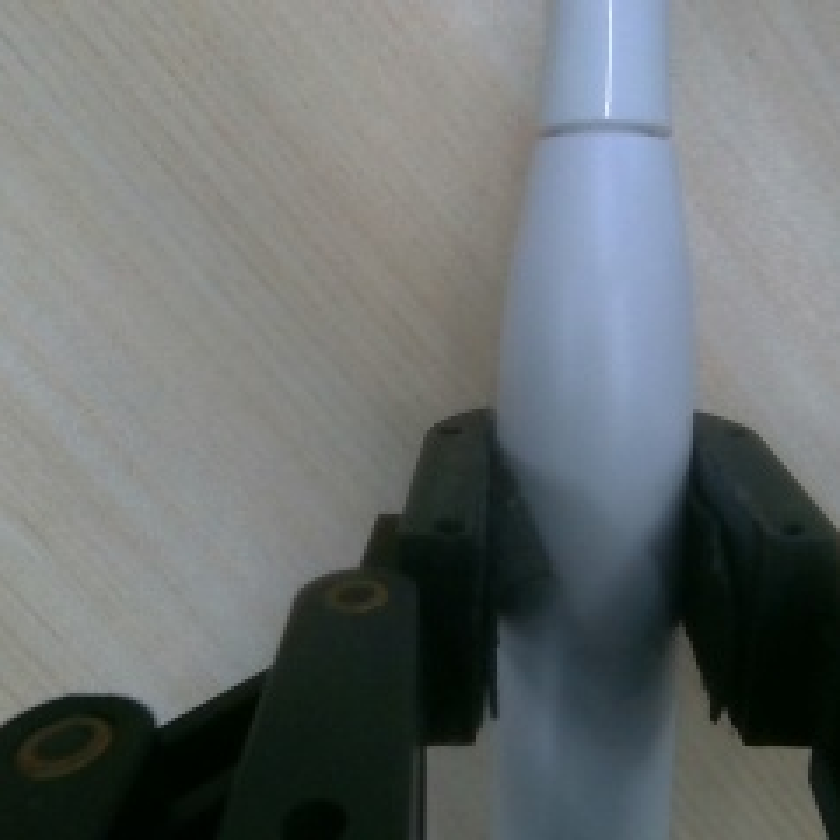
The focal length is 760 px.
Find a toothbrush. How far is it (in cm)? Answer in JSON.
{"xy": [593, 407], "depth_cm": 8.2}
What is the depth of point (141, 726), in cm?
5.9
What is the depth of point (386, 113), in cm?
10.9
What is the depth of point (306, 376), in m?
0.116
